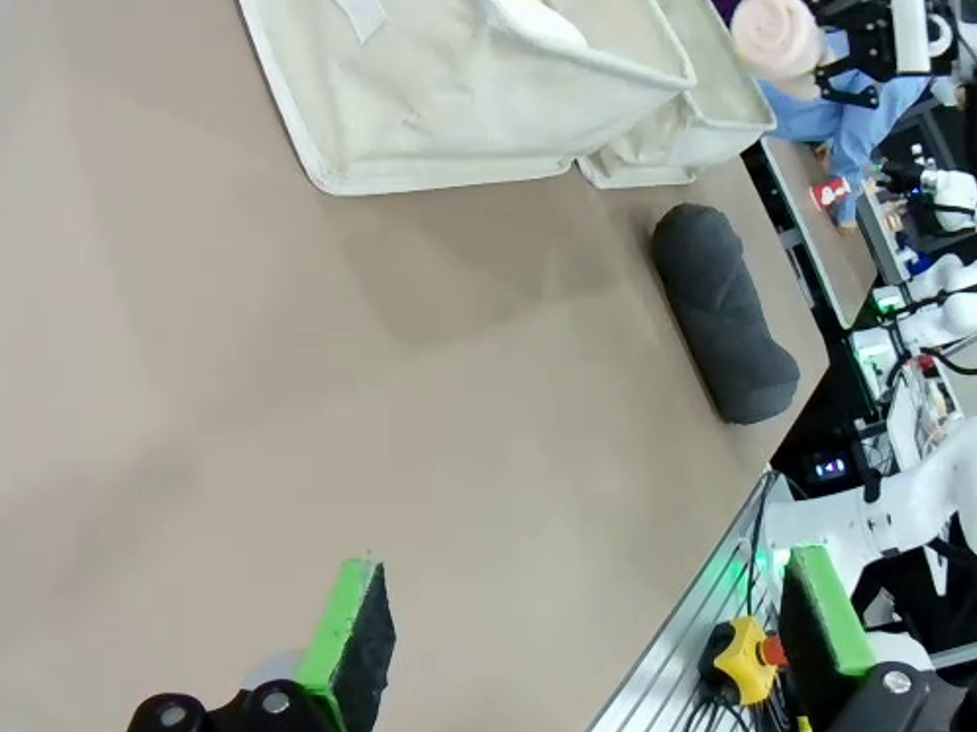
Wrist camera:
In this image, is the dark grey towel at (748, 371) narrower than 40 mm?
No.
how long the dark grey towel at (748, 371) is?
around 210 mm
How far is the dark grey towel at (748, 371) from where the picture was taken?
About 623 mm from the camera.
